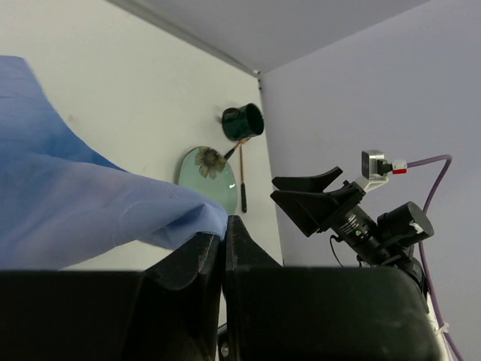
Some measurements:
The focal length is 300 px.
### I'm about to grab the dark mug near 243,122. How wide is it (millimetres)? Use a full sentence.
The dark mug near 243,122 is approximately 115 millimeters in width.

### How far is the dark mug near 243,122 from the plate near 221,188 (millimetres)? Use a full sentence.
The vector from the dark mug near 243,122 to the plate near 221,188 has a length of 179 millimeters.

